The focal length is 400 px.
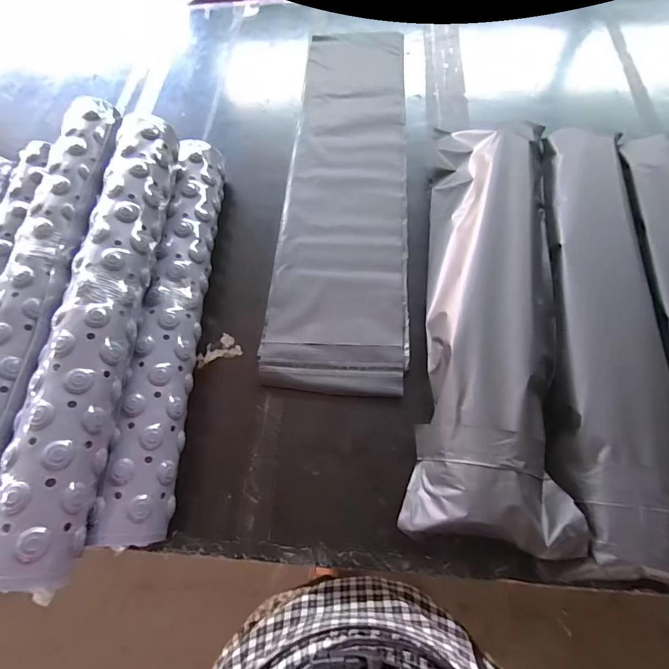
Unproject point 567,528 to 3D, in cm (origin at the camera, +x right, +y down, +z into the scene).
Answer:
(23.2, 19.4, 39.8)

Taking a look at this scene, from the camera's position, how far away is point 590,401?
440mm

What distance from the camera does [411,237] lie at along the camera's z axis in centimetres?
66.6

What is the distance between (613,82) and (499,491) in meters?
0.892

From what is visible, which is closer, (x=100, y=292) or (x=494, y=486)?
(x=494, y=486)

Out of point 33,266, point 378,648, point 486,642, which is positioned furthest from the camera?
point 486,642

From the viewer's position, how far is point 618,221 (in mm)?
530

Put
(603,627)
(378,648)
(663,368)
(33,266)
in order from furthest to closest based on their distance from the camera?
(603,627), (33,266), (663,368), (378,648)

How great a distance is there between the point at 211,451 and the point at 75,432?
16.8 centimetres

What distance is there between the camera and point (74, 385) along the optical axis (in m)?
0.419

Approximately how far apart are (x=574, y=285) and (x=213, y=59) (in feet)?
3.029

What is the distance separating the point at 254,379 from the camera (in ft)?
1.836

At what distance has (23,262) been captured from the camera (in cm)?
49.9

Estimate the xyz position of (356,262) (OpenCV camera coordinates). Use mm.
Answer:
(34, -114, 636)

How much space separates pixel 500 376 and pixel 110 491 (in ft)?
1.484

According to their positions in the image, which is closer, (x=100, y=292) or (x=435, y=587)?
(x=100, y=292)

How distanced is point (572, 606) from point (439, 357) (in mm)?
1605

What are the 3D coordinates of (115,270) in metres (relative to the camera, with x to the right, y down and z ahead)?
(-0.272, -0.079, 0.496)

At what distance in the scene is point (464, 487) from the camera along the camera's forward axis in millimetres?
415

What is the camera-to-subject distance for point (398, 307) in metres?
0.599

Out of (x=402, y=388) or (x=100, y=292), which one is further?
(x=402, y=388)

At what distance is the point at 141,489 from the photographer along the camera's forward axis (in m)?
0.448

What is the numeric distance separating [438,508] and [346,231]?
1.446ft
